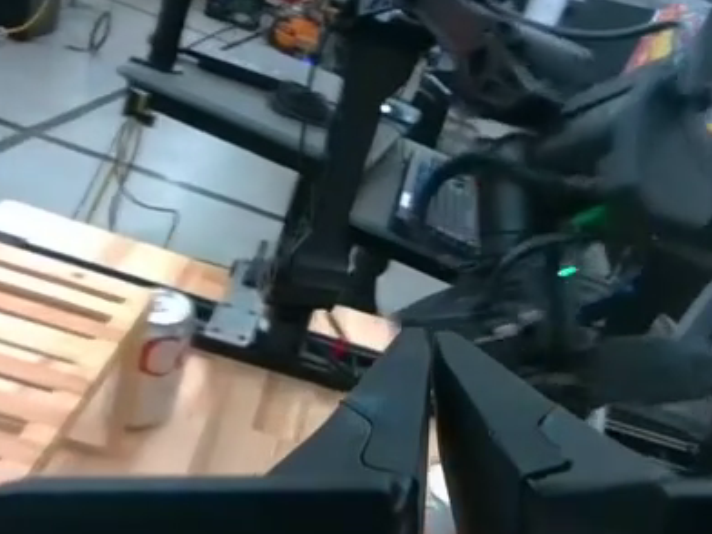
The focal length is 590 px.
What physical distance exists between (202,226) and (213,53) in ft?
5.346

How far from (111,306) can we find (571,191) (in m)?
0.324

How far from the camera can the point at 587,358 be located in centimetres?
27.9

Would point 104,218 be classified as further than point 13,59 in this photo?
No

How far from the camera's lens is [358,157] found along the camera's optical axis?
58.4 centimetres

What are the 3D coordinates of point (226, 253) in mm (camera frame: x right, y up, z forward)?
(-562, 61, 2580)

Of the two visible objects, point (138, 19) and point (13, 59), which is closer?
point (13, 59)

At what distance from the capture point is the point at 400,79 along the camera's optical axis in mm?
548

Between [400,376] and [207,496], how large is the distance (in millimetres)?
51

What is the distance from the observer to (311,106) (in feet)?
3.530

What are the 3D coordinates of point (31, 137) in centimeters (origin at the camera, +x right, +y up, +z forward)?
(-156.7, 63.0, 287.3)

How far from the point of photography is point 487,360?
0.090 m

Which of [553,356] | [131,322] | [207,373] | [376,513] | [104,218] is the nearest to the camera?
[376,513]

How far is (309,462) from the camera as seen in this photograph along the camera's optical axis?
0.061 m

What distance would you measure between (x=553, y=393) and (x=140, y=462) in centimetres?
38.5

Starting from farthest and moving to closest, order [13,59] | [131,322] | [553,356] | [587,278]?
1. [13,59]
2. [131,322]
3. [587,278]
4. [553,356]

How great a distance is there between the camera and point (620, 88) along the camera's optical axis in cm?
28.3

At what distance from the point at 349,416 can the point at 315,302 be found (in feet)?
1.917

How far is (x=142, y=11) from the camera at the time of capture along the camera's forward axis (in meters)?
5.572

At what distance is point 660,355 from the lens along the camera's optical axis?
0.847 feet

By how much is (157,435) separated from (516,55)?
0.453m

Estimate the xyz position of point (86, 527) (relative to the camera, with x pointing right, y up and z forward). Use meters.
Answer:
(-0.016, -0.016, 0.036)
